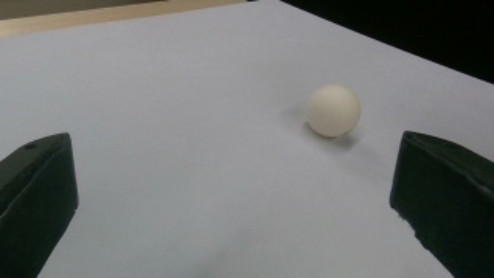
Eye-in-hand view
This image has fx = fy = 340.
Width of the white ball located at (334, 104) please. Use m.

Approximately 0.036 meters

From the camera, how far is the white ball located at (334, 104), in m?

Approximately 0.241 meters

